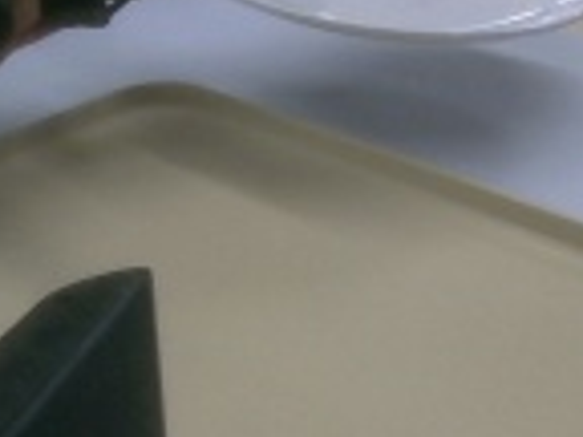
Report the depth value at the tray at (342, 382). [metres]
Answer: Around 0.31 metres.
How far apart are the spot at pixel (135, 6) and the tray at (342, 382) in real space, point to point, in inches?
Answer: Around 17 inches.
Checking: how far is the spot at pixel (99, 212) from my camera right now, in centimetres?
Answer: Around 41 centimetres.
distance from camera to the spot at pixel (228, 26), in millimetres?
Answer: Around 615 millimetres.
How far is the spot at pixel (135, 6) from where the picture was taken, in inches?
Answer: Around 26 inches.
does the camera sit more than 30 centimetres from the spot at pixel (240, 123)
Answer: Yes.
